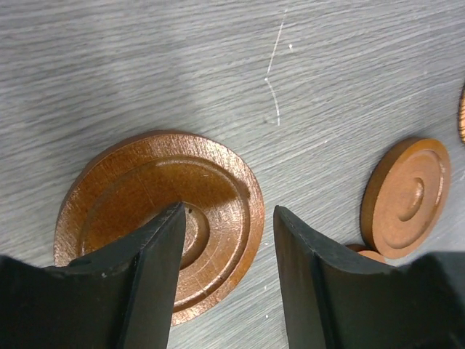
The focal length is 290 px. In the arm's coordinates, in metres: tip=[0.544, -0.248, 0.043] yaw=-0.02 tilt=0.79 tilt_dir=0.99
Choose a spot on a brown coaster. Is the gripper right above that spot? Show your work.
Brown coaster: at (154, 170)
Where the gripper would land: (223, 204)
Offset right in the picture ≈ -0.036 m
Offset up in the picture ≈ 0.022 m
Picture right, in the arm's axes = (cos(yaw), sin(yaw)) = (cos(-0.02), sin(-0.02)) = (1.000, -0.020)
Picture up, in the arm's axes = (-sin(yaw), cos(yaw)) = (0.020, 1.000)
Move = offset right · picture right + offset up · picture up = -0.036 · (1.000, -0.020) + 0.022 · (0.020, 1.000) = (-0.036, 0.023) m
Target = tip + move = (0.544, -0.248) + (-0.036, 0.023) = (0.508, -0.225) m
Distance to move = √((-0.036)² + 0.023²) = 0.043 m
Lined up (within 0.02 m)? 0.043 ≥ 0.02, so no
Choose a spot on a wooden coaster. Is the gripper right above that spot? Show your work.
Wooden coaster: at (407, 188)
Where the gripper would land: (223, 204)
Offset right in the picture ≈ 0.176 m
Offset up in the picture ≈ -0.013 m (as if seen from straight overhead; perspective puts the point's pixel above the landing spot)
Picture right, in the arm's axes = (cos(yaw), sin(yaw)) = (cos(-0.02), sin(-0.02)) = (1.000, -0.020)
Picture up, in the arm's axes = (-sin(yaw), cos(yaw)) = (0.020, 1.000)
Move = offset right · picture right + offset up · picture up = 0.176 · (1.000, -0.020) + (-0.013) · (0.020, 1.000) = (0.176, -0.017) m
Target = tip + move = (0.544, -0.248) + (0.176, -0.017) = (0.720, -0.265) m
Distance to move = √(0.176² + (-0.017)²) = 0.177 m
Lined up (within 0.02 m)? 0.177 ≥ 0.02, so no
